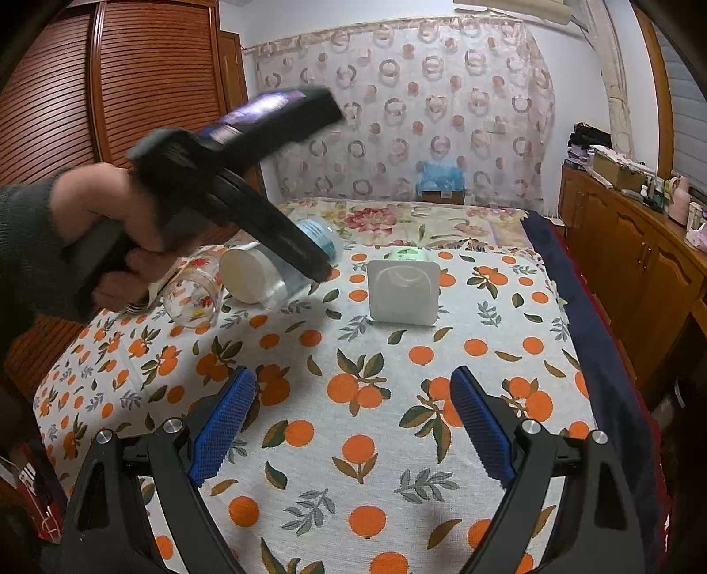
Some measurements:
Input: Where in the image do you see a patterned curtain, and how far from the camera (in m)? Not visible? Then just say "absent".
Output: (407, 110), 1.616 m
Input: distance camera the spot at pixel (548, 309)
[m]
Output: 0.235
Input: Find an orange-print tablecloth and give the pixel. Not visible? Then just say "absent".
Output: (353, 441)
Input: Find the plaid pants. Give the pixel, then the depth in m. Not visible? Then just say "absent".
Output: absent
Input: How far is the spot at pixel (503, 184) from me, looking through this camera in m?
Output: 1.674
